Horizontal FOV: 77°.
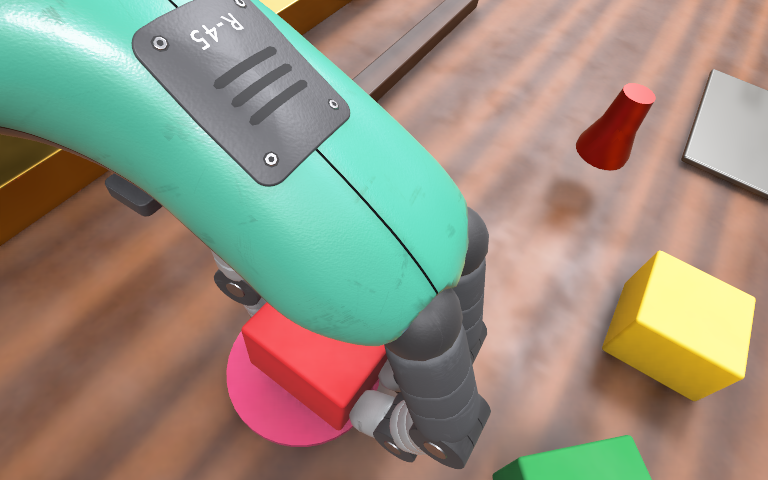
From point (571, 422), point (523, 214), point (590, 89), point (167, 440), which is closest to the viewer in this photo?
point (167, 440)

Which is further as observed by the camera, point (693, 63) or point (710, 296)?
point (693, 63)

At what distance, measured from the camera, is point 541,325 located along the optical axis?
287mm

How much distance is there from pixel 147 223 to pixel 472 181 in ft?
0.721

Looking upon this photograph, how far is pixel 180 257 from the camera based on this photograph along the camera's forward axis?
28.6cm

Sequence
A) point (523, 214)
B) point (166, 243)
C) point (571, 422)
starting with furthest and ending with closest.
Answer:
point (523, 214) > point (166, 243) > point (571, 422)

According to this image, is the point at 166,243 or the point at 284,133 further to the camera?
the point at 166,243

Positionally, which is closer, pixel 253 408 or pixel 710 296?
pixel 253 408

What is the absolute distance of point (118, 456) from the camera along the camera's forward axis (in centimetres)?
22.2

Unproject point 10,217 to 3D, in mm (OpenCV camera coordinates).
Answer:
(-212, -13, 273)

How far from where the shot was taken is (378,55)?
426mm

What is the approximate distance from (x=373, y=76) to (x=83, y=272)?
246mm

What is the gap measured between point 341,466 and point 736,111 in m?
0.443

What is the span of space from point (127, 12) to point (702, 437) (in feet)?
1.031

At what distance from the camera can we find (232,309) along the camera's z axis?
27.1cm

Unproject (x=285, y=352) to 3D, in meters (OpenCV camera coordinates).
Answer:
(-0.041, 0.047, 0.200)

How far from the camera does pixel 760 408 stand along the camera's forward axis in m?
0.271

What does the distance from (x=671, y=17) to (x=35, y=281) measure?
2.072 ft

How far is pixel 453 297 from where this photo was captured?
0.128 meters

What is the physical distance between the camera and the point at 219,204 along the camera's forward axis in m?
0.103

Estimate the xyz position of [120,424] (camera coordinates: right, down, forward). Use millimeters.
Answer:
(-126, 88, 230)

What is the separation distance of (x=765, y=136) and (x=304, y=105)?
17.96 inches

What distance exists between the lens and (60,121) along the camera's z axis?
0.098 metres
